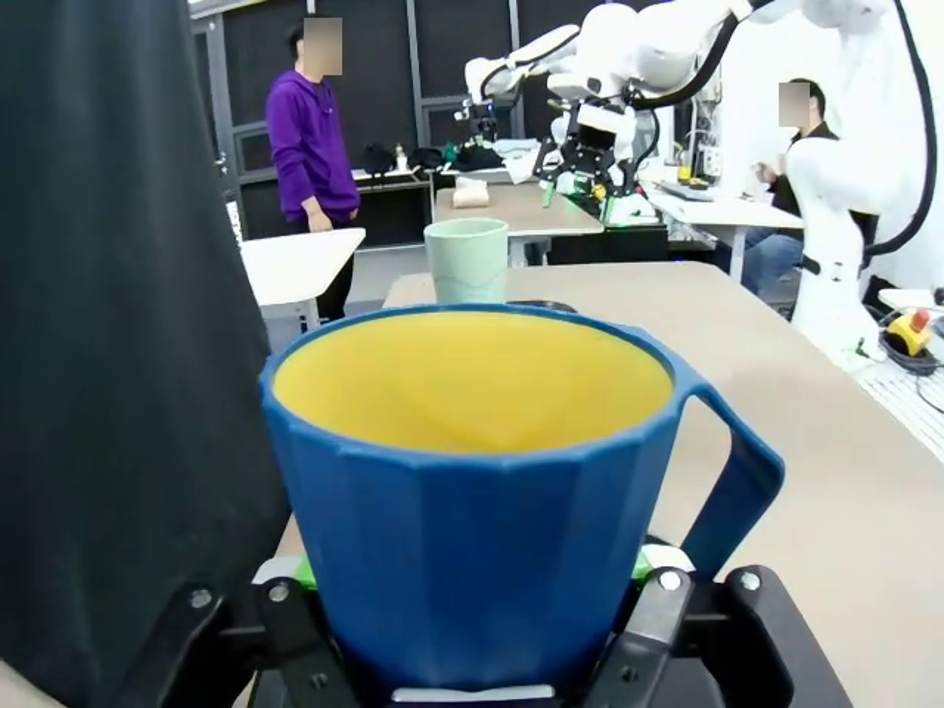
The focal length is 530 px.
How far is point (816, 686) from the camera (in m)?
0.063
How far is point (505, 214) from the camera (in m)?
1.996
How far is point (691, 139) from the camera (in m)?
4.316
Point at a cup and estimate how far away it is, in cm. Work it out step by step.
Location: (466, 250)
Edges: (429, 261), (508, 261)
Size in pixels = 508 − 429 = 79 px
Physical size ≈ 7.9 cm
Distance = focal length × physical size / size in pixels = 530 × 7.9 / 79 = 53.0 cm
